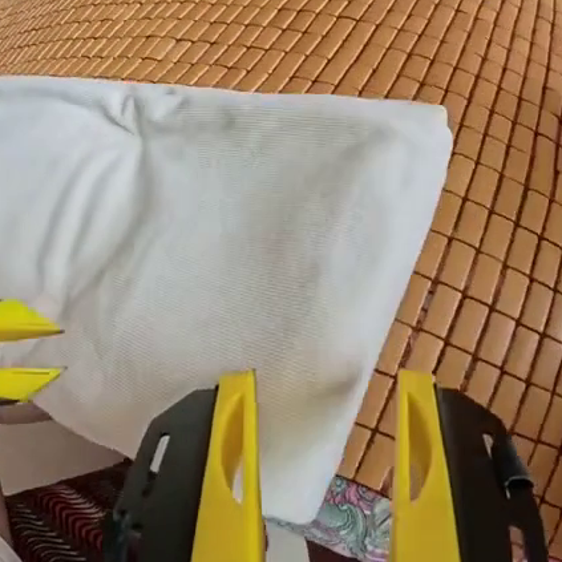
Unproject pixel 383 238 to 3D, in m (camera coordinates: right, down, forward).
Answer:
(0.060, -0.027, 0.217)

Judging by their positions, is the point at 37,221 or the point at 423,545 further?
the point at 37,221

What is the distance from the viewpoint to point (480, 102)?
0.351 m

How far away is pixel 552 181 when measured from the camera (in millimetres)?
308

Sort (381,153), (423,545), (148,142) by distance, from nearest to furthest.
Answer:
(423,545) < (381,153) < (148,142)

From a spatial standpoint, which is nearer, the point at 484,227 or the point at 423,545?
the point at 423,545

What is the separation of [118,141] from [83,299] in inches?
5.90

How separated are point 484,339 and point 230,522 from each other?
273 mm

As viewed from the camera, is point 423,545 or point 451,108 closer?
point 423,545

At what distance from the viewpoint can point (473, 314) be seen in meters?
0.279

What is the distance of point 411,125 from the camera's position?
229 mm

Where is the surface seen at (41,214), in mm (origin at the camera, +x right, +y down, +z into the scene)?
(-236, -77, 334)

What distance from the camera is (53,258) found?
1.052 feet

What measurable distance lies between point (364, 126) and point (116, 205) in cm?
22.5

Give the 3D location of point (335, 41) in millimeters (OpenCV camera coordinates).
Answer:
(55, -291, 406)

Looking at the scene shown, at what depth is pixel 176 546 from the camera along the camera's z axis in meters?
0.059

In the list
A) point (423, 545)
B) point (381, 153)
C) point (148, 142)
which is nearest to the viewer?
point (423, 545)

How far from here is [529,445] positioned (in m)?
0.236

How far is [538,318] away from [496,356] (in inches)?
2.18

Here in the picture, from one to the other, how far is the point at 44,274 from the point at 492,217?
0.412 metres

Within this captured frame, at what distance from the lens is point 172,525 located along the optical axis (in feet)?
0.209

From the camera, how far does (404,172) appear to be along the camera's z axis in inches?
8.87

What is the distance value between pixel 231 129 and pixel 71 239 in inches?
6.96
